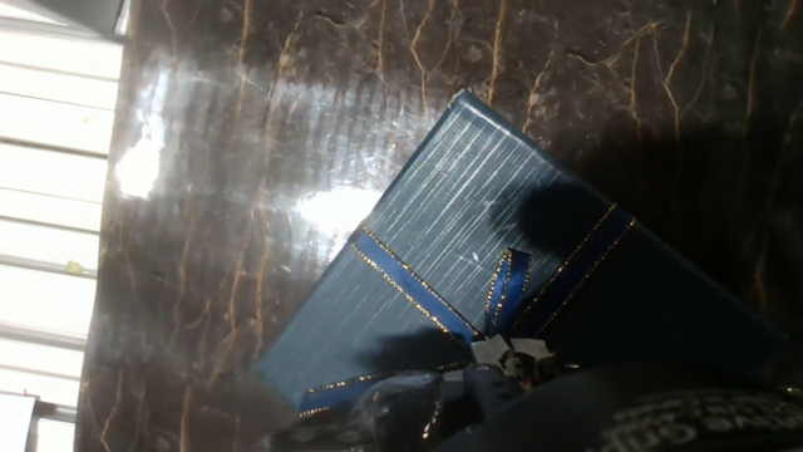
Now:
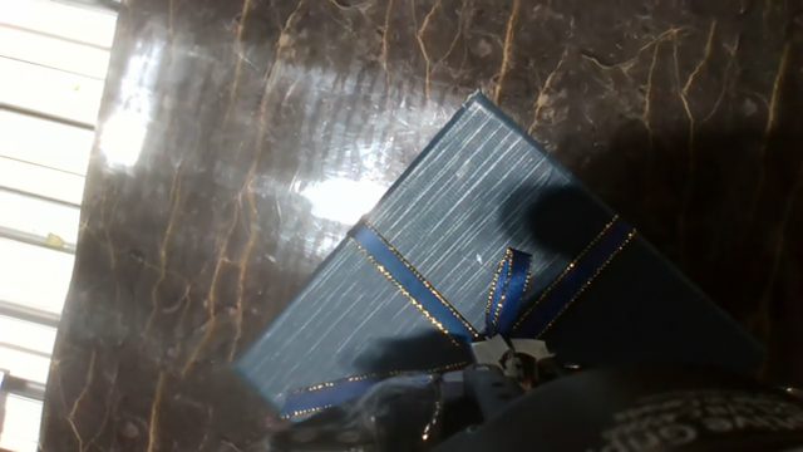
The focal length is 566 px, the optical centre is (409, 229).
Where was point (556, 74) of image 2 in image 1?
[544, 74]
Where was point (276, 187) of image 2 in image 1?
[286, 200]
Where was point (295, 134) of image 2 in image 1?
[300, 149]
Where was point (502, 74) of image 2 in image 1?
[494, 77]
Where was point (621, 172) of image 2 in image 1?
[613, 162]
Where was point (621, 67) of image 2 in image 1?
[606, 62]
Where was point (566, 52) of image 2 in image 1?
[552, 52]
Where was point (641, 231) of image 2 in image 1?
[640, 219]
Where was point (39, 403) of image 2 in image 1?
[71, 426]
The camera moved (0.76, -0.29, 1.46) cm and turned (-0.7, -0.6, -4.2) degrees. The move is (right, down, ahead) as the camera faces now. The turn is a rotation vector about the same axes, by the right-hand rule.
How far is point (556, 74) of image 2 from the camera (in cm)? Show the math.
Match in image 1: (544, 74)
Lens distortion: small
Corrected for the turn = (544, 74) rotated by (0.7, 0.6, 4.2) degrees = (562, 77)
Shift in x = 562 − 556 = 6 px, too small to triangulate
Estimated depth ≈ 31.3 cm
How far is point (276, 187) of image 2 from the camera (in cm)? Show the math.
Match in image 1: (286, 200)
Lens distortion: small
Corrected for the turn = (286, 200) rotated by (0.7, 0.6, 4.2) degrees = (295, 184)
Shift in x = 295 − 276 = 19 px
Pixels from centre = 295 − 409 = -114 px
Depth = (focal length × move right − pixels from centre × move ahead) ÷ shift = (566 × 0.76 − (-114) × 1.46) ÷ 19 = (430.16 − (-166.44)) ÷ 19 = 596.6 ÷ 19 = 31.4 cm
